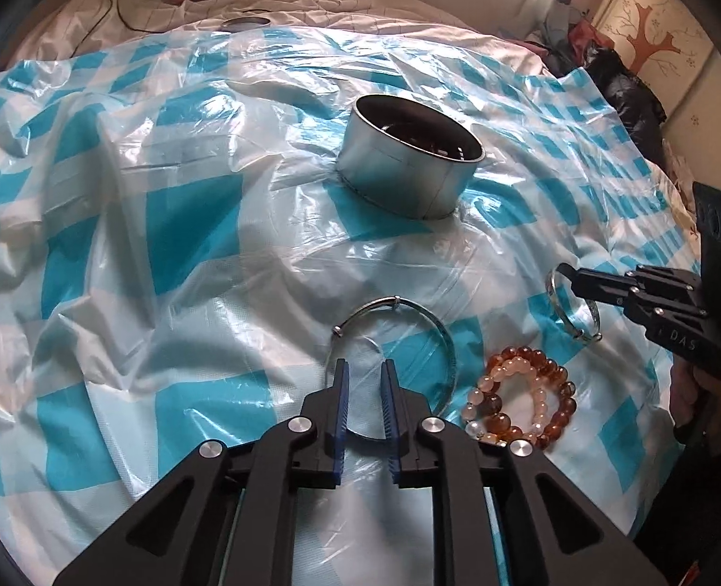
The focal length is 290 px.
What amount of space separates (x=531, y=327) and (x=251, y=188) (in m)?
0.186

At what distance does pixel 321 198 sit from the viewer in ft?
0.524

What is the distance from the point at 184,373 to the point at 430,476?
105 mm

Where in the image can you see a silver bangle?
(401, 338)

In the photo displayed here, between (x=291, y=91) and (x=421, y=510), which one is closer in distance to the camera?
(x=421, y=510)

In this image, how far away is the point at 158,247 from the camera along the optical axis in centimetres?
11.9

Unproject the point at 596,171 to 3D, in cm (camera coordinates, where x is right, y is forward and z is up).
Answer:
(45.3, 38.3, 23.5)

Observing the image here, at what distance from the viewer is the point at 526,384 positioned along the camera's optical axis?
0.473 ft

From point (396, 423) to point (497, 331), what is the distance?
10.0cm

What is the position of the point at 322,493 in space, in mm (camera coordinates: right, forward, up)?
(-14, 89, -75)

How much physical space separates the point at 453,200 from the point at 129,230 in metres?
0.198

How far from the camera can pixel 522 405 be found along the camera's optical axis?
0.137m

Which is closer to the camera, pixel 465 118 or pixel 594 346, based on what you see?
pixel 594 346

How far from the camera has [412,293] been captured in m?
0.144

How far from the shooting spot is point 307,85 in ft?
0.722

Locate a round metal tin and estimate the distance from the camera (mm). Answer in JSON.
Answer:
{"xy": [410, 159], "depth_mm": 150}

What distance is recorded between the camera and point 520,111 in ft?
1.199

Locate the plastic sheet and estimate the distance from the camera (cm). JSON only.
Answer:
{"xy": [174, 224], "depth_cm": 12.2}

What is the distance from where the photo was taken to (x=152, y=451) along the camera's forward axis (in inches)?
3.22

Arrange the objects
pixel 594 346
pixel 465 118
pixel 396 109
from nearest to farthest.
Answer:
pixel 594 346, pixel 396 109, pixel 465 118
